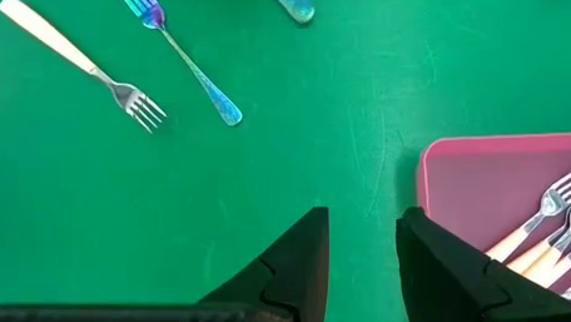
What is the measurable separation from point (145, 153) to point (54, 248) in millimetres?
125

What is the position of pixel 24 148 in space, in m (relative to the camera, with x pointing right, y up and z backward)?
(-0.253, 0.012, -0.422)

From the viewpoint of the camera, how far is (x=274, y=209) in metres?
0.390

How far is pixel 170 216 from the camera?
40.0cm

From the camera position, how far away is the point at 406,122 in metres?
0.383

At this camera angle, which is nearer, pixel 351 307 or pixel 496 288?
pixel 496 288

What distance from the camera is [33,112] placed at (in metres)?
0.424

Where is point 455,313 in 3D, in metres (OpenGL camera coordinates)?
(0.028, -0.025, -0.065)

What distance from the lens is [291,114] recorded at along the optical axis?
396mm

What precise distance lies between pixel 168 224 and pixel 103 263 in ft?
0.234

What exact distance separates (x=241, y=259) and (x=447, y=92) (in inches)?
9.99

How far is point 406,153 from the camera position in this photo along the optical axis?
381 millimetres

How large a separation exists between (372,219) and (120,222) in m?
0.239

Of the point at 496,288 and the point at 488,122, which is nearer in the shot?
the point at 496,288

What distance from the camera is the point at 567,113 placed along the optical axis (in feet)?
1.202

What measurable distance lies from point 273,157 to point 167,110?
0.114m

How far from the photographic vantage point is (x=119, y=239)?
0.404 meters

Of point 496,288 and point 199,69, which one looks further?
point 199,69

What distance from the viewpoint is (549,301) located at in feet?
0.186

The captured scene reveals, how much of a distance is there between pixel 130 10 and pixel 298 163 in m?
0.228

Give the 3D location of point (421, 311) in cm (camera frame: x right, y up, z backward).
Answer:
(2.9, -3.1, -8.3)
